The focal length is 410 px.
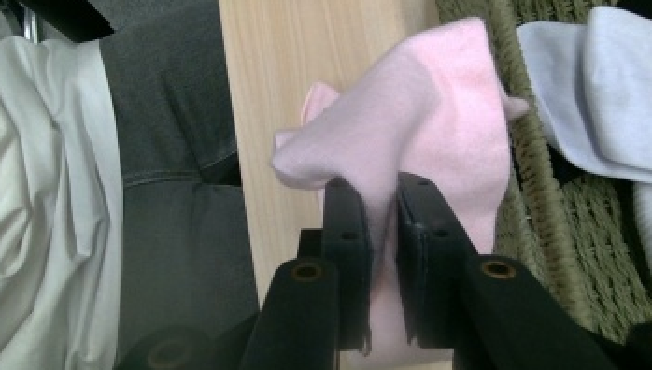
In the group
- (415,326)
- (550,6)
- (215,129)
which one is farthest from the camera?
(215,129)

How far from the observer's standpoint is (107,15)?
3.897ft

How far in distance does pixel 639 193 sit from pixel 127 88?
425 mm

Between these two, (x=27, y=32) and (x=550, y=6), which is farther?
(x=27, y=32)

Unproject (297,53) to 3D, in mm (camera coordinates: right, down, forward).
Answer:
(-20, -97, 300)

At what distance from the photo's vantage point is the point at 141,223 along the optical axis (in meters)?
0.394

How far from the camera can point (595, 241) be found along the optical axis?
0.771ft

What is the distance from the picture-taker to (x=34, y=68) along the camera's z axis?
41.4 centimetres

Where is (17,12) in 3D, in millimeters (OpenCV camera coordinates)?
(-944, -531, 1273)

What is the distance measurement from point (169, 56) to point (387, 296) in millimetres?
383

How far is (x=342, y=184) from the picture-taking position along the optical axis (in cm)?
10.9

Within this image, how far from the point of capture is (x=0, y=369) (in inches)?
13.93

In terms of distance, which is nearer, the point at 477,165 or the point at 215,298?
the point at 477,165

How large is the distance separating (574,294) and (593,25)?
154mm

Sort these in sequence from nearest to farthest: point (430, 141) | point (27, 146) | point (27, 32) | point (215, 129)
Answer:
point (430, 141)
point (27, 146)
point (215, 129)
point (27, 32)

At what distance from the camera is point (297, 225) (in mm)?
287

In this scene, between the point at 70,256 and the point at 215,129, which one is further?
the point at 215,129

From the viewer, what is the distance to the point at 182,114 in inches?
16.26

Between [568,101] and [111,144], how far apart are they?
38.4 centimetres

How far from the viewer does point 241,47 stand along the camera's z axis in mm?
312

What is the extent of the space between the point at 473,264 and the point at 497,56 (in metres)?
0.116

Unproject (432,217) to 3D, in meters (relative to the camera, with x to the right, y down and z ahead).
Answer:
(0.023, 0.007, 0.085)

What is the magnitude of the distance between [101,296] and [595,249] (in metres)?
0.409
